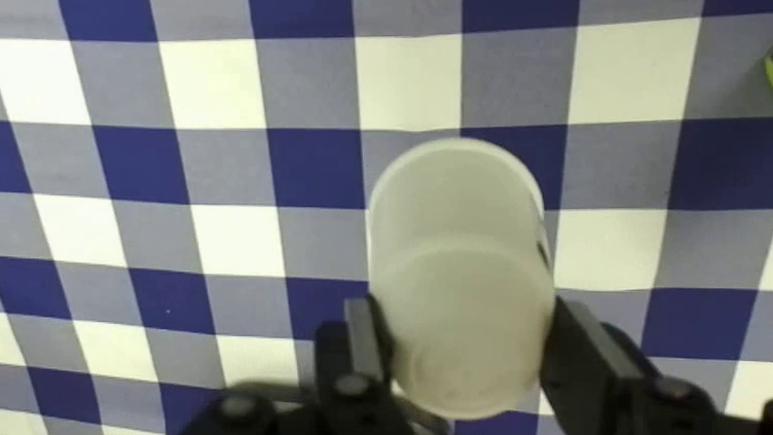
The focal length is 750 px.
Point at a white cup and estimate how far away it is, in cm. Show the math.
Pixel: (461, 273)
Edges: (369, 292), (551, 265)
Size in the image = √((551 - 369)² + (292 - 265)²) = 184 px
Actual size ≈ 3.8 cm
Distance = focal length × actual size / size in the image = 750 × 3.8 / 184 = 15.5 cm
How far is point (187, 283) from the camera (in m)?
0.41
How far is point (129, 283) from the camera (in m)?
0.42
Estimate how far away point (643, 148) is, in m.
0.32
